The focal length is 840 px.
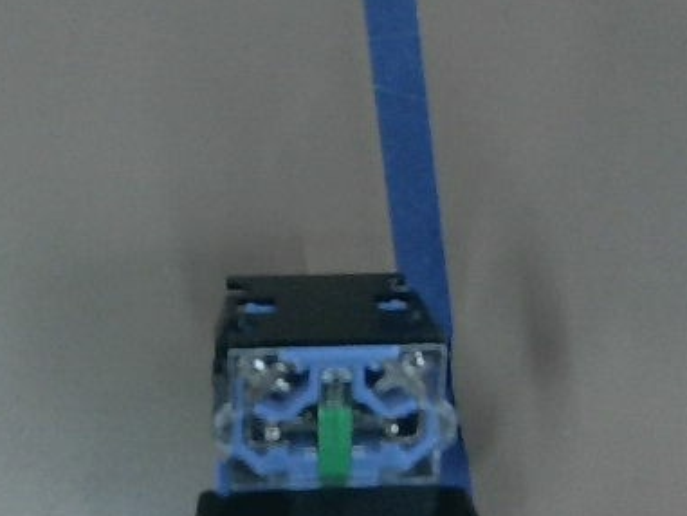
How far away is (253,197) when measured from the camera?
16.5 cm

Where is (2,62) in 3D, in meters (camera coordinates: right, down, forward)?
(-0.066, -0.038, 0.158)

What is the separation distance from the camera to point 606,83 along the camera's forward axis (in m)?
0.165

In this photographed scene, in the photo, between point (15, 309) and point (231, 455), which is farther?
point (15, 309)

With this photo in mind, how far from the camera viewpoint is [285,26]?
0.525 ft

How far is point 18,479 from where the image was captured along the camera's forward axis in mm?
171

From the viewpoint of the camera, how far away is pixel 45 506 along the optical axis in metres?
0.173

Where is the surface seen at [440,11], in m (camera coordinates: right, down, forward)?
(0.018, -0.047, 0.161)

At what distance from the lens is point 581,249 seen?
0.557 ft

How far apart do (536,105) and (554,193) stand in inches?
0.69

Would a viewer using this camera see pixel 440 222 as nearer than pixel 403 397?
No

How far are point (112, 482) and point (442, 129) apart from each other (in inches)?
3.89

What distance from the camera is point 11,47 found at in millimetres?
157

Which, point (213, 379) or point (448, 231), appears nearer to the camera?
point (213, 379)

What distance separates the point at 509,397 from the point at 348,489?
0.051m

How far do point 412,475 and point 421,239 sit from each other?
50mm

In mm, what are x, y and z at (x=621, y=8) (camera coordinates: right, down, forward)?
(53, -48, 163)

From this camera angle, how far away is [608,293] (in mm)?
172

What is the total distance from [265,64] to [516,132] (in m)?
0.050

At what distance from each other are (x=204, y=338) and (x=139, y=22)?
0.064m

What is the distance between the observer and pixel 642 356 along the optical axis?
17.4 cm
